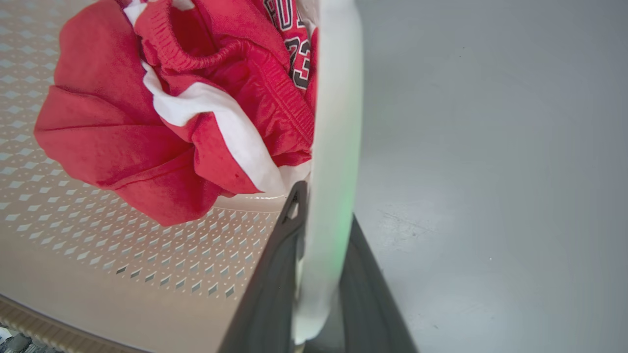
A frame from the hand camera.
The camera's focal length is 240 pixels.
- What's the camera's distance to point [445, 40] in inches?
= 9.0
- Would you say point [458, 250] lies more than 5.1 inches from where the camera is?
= Yes.
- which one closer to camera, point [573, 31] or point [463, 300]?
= point [573, 31]
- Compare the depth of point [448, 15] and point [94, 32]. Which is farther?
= point [448, 15]
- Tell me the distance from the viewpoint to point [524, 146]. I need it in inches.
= 9.7
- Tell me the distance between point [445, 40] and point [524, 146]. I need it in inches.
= 5.5
